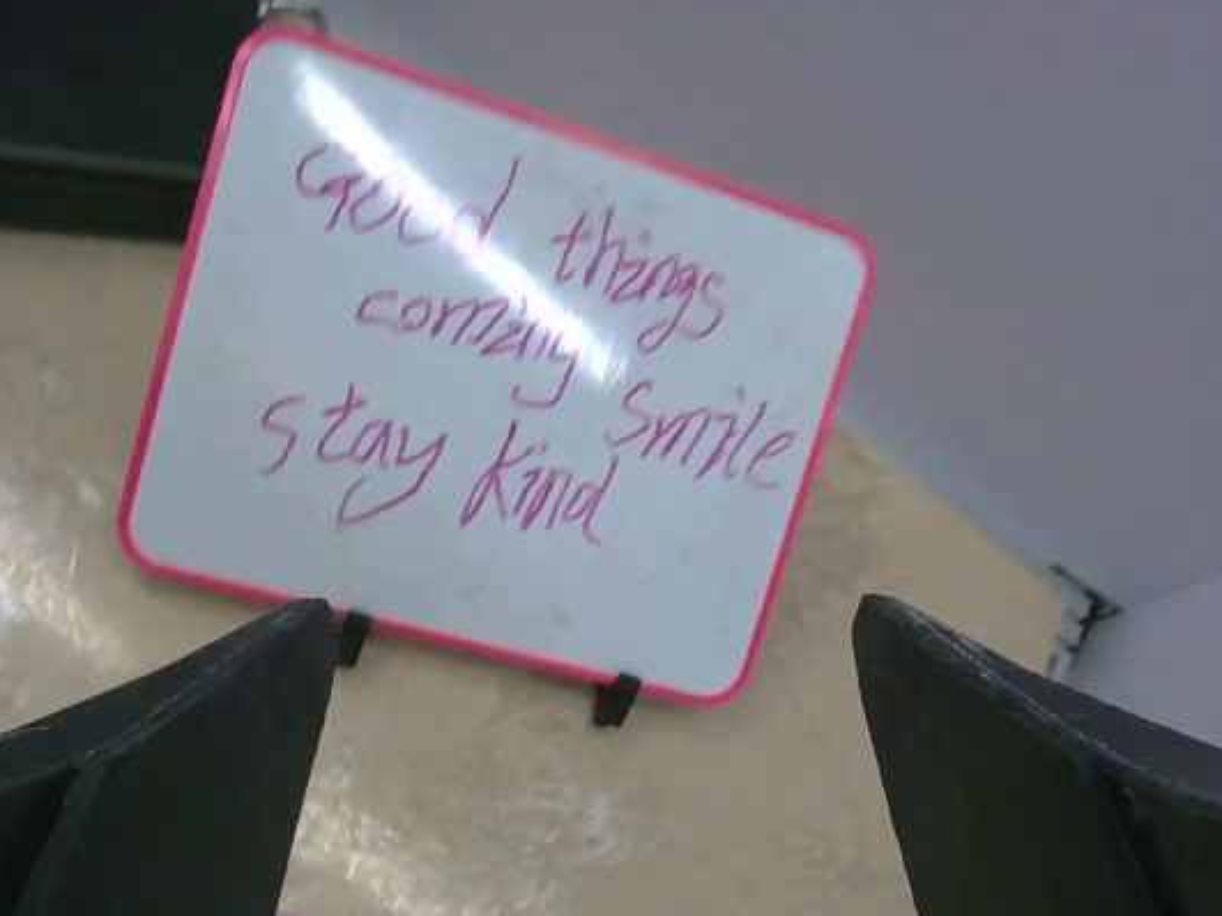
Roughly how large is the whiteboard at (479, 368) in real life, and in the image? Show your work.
Actual size ≈ 34.7 cm
Edge pixels: (178, 286), (815, 460)
Size in pixels = √((815 − 178)² + (460 − 286)²) = 660 px
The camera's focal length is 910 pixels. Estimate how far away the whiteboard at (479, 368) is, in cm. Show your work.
Depth = focal length × actual size / size in pixels = 910 × 34.7 / 660 = 47.8 cm
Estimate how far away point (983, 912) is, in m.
0.10
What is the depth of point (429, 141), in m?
0.45
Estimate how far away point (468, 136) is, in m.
0.46
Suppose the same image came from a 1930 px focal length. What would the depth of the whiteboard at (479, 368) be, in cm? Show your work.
Depth = focal length × actual size / size in pixels = 1930 × 34.7 / 660 = 101.5 cm
